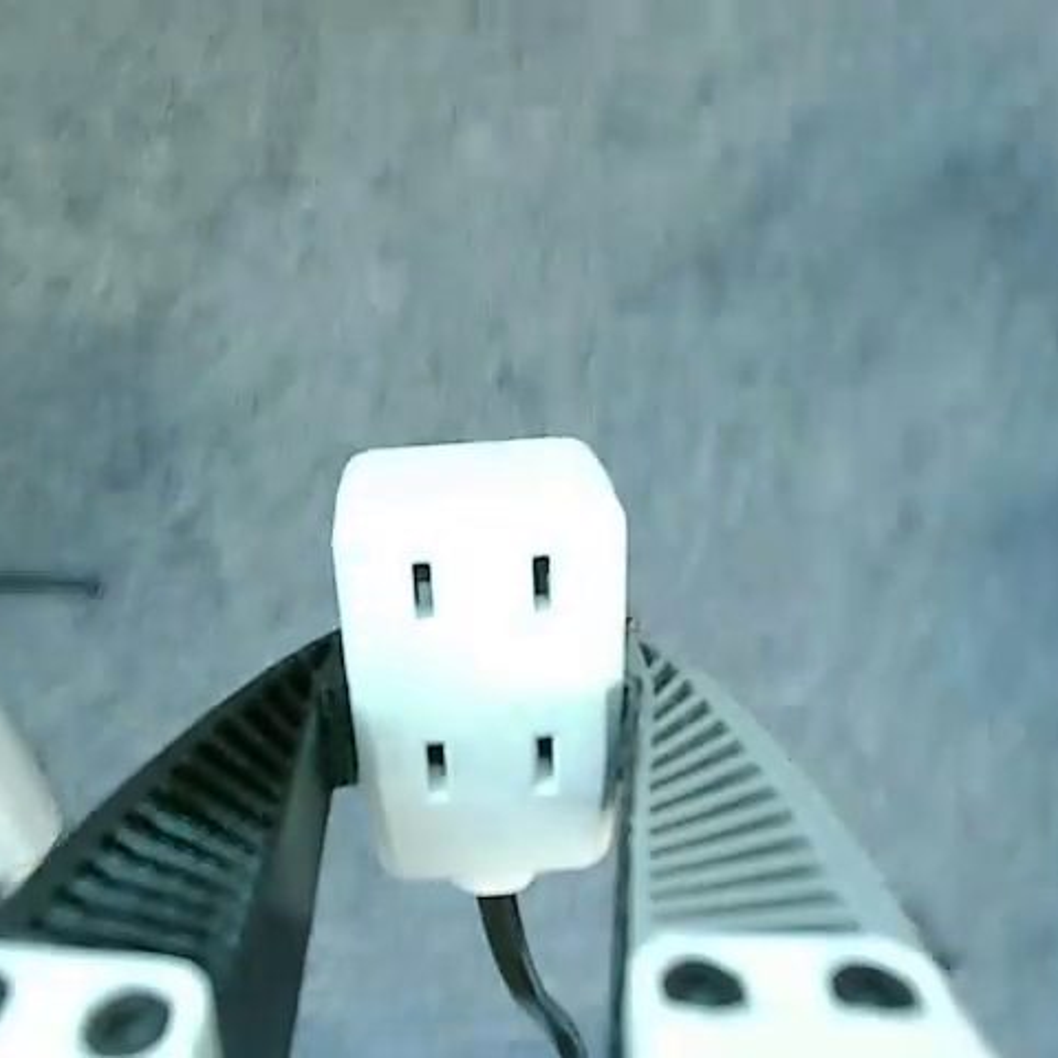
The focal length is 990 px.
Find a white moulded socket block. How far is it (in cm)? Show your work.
Pixel: (479, 642)
Edge pixels: (347, 666), (622, 666)
Apparent size = 622 - 347 = 275 px
Actual size ≈ 3.2 cm
Depth = focal length × actual size / apparent size = 990 × 3.2 / 275 = 11.5 cm
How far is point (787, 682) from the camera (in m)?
0.24
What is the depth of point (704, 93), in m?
0.21
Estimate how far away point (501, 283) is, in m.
0.23
